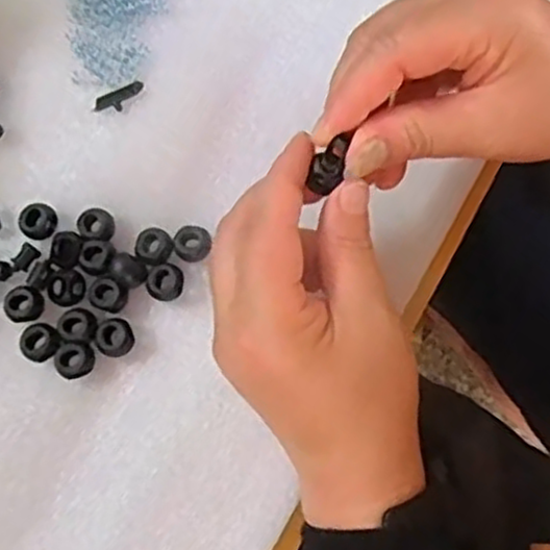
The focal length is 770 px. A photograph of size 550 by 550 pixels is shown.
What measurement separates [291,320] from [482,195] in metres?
0.136

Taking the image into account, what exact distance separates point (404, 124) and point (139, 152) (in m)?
0.153

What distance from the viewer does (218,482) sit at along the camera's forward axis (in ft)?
1.158

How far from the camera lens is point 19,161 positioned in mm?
394

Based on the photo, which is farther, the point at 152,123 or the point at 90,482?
the point at 152,123

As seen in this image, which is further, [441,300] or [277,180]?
[441,300]

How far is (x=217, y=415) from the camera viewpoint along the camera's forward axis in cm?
35.8

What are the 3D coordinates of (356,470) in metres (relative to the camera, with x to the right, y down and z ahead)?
(0.032, 0.075, 0.300)

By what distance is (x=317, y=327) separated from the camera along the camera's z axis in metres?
0.291

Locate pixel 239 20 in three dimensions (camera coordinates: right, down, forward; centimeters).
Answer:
(-1.9, -13.4, 40.0)

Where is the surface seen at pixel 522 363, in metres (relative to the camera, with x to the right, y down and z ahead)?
(0.160, 0.057, 0.495)

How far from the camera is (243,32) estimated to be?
0.399 metres

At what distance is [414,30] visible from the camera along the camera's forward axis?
278 mm

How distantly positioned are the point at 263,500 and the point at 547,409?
231 mm

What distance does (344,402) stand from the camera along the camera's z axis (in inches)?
11.45

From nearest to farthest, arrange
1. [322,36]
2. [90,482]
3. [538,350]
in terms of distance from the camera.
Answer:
1. [90,482]
2. [322,36]
3. [538,350]

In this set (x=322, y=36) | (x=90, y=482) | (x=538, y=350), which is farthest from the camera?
(x=538, y=350)

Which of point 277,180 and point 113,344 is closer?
point 277,180

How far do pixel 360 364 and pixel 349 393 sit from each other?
0.012 metres

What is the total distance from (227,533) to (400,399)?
0.106 meters

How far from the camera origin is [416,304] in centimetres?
37.7

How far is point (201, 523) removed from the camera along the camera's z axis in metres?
0.349
